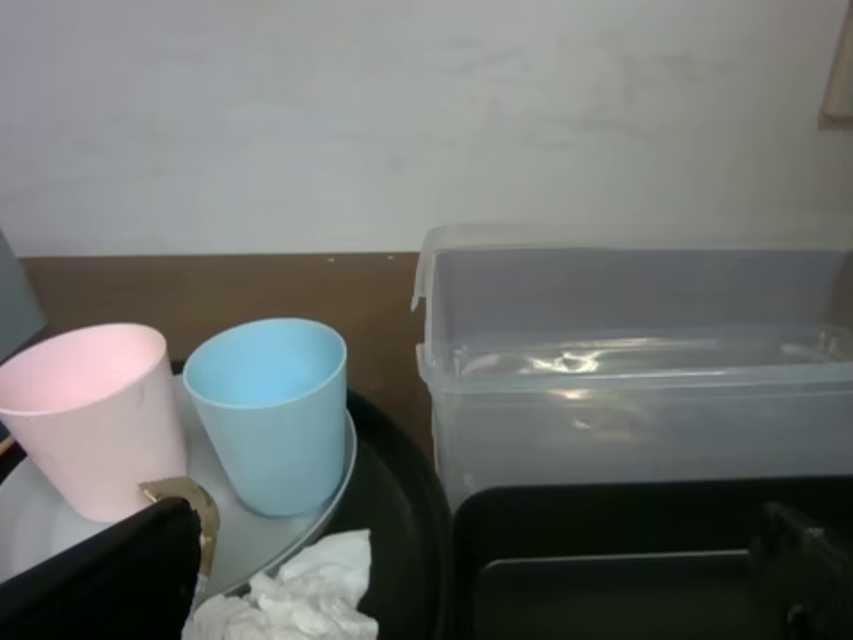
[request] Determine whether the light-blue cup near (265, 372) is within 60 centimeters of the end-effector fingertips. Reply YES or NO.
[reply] YES
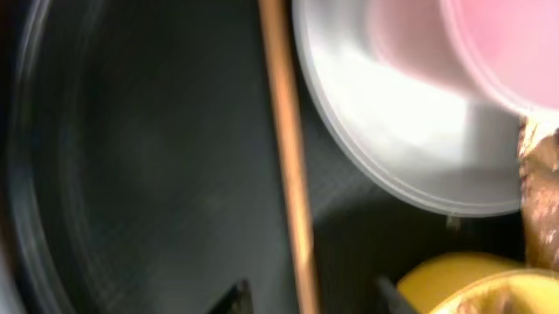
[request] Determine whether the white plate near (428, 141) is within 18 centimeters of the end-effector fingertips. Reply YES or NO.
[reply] YES
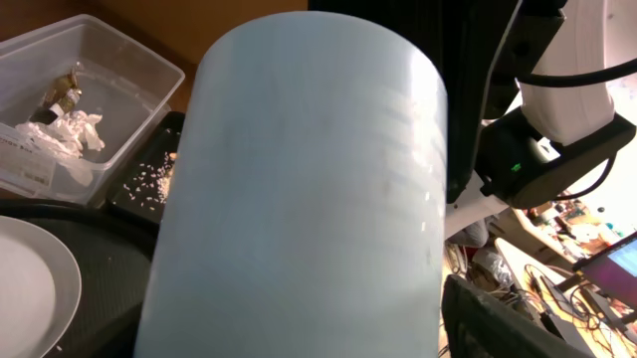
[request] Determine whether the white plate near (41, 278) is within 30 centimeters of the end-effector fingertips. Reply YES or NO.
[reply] NO
